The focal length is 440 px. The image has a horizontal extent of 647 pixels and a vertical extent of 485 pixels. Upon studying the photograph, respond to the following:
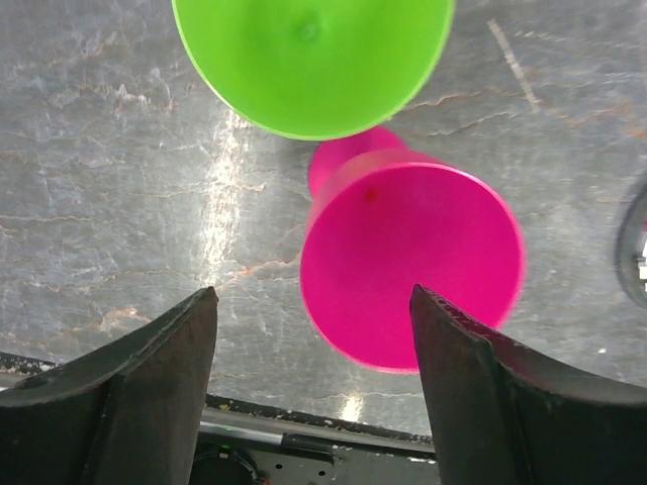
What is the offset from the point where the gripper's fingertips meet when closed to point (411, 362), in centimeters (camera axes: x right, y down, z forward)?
(3.9, 2.9, 2.7)

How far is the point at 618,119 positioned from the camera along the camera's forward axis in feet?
1.009

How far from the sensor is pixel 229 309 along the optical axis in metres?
0.346

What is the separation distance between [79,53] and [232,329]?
222 millimetres

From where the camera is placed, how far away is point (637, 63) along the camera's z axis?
29.5 centimetres

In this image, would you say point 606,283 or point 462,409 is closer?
point 462,409

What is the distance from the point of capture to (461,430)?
9.9 cm

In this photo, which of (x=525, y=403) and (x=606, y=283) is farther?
(x=606, y=283)

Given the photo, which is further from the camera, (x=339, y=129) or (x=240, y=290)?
(x=240, y=290)

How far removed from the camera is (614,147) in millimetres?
314

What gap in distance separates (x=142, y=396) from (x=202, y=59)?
9.8cm

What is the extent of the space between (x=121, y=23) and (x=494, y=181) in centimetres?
27.2

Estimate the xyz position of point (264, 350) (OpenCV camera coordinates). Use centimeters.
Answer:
(-4.9, 8.9, 36.0)

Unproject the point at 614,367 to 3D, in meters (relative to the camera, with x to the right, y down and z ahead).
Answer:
(0.255, 0.110, 0.382)

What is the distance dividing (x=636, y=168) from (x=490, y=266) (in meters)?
0.232

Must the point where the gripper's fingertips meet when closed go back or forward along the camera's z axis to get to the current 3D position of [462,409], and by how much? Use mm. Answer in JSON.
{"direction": "back", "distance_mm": 51}

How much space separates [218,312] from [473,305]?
0.225 metres

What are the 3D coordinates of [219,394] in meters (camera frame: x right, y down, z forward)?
(-0.089, 0.131, 0.374)

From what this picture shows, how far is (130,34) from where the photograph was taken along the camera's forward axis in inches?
10.87

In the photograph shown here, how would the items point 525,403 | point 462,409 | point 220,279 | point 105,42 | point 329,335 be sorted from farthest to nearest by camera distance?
point 220,279 > point 105,42 > point 329,335 > point 462,409 > point 525,403

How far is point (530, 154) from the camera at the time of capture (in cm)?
31.3

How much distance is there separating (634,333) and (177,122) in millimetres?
404

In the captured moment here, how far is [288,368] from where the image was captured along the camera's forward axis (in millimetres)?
367

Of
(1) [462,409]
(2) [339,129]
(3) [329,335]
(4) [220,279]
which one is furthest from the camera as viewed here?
(4) [220,279]

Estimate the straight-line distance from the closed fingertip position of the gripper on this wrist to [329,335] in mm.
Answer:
24

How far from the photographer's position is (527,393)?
0.069m

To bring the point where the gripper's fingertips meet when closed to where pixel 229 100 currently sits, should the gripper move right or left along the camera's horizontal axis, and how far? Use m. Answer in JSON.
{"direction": "left", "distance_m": 0.026}
